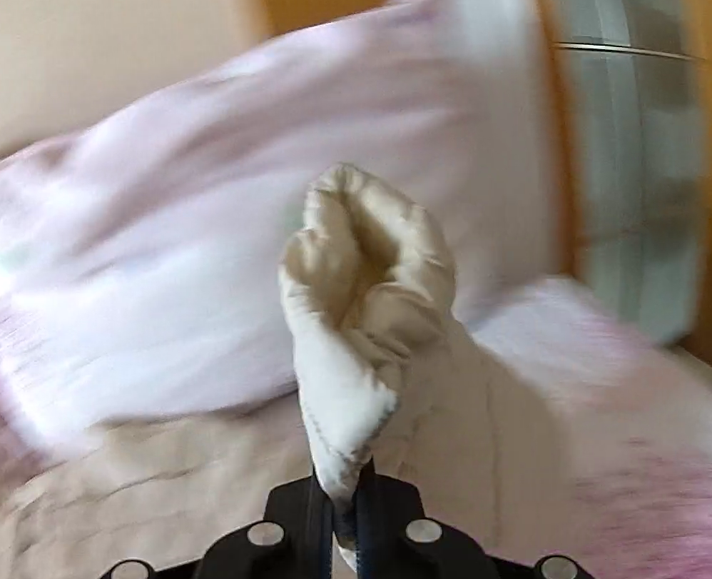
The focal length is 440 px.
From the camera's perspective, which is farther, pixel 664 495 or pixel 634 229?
pixel 634 229

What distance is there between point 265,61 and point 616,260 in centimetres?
107.1

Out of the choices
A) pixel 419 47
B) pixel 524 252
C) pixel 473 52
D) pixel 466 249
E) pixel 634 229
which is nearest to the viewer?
pixel 419 47

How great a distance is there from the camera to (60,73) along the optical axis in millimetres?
353

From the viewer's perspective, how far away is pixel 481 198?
14.32 inches

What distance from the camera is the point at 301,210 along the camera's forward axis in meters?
0.291

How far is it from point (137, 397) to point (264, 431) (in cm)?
11.2

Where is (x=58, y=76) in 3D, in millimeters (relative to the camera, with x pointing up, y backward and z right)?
(244, -353, -314)

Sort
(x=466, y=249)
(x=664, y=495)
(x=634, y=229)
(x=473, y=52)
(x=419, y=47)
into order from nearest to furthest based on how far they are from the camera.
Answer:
(x=664, y=495) < (x=419, y=47) < (x=466, y=249) < (x=473, y=52) < (x=634, y=229)

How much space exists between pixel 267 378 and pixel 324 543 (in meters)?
0.282

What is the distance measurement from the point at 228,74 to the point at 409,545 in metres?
0.276

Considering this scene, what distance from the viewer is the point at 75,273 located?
28.1 cm

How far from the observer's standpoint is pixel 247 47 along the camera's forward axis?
40.9 cm

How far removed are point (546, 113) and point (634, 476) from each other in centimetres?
45.1

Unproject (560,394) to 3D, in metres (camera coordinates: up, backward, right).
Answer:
(-0.079, -0.314, 0.164)

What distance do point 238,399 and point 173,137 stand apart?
8.43 inches

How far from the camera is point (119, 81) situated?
1.246ft

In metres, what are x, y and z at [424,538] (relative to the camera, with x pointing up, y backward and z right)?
(-0.044, -0.068, 0.013)

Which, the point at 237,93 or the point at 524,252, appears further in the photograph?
the point at 524,252

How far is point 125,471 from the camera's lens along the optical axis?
0.974 ft

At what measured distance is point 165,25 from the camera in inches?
14.71

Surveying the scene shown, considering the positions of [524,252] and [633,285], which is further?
[633,285]

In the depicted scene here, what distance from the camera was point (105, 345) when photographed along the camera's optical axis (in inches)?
12.05
